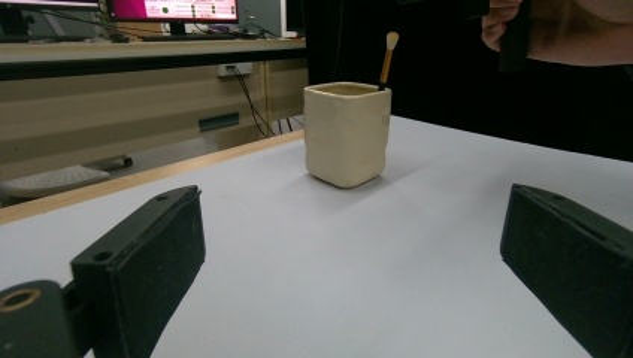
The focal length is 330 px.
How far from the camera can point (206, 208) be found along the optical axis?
339 mm

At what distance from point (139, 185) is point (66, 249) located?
4.94 inches

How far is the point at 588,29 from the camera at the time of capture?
1.094 ft

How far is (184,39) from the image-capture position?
1.515 meters

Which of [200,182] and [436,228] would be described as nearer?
[436,228]

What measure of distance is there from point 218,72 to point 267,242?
1343 millimetres

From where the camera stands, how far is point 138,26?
1.579 meters

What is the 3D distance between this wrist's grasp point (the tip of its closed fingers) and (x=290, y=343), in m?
0.122

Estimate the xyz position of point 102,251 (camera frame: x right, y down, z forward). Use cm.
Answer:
(-4.2, 1.4, 6.2)

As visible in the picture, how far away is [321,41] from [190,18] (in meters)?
0.707

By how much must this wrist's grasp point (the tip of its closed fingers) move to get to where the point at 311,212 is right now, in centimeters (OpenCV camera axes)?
(-1.5, 2.6, 21.7)

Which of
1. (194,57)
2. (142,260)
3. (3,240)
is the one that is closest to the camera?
(142,260)

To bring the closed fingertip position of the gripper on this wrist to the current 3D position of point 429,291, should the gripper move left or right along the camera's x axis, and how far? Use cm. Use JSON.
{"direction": "right", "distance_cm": 7.0}

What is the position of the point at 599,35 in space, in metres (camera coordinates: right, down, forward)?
(0.289, -0.148, 0.330)

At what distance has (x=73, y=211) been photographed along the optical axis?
13.11 inches

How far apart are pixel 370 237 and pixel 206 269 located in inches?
5.54

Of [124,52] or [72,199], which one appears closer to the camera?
[72,199]

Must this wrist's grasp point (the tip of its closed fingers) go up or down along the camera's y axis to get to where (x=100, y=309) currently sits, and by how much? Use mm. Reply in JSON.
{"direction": "down", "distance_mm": 17}

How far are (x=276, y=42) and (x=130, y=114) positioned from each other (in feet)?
2.206

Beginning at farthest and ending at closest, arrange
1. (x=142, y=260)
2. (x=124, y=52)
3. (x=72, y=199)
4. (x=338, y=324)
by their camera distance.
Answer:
(x=124, y=52), (x=72, y=199), (x=338, y=324), (x=142, y=260)

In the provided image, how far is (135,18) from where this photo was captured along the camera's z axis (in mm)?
1467

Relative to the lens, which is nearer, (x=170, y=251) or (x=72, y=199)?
(x=170, y=251)

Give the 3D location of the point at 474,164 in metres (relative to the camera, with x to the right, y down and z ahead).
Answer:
(0.216, -0.020, 0.444)

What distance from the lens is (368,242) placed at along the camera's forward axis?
0.932 ft

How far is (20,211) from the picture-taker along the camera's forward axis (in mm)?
367

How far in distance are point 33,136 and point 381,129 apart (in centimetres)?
127.4

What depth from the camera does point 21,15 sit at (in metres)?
1.335
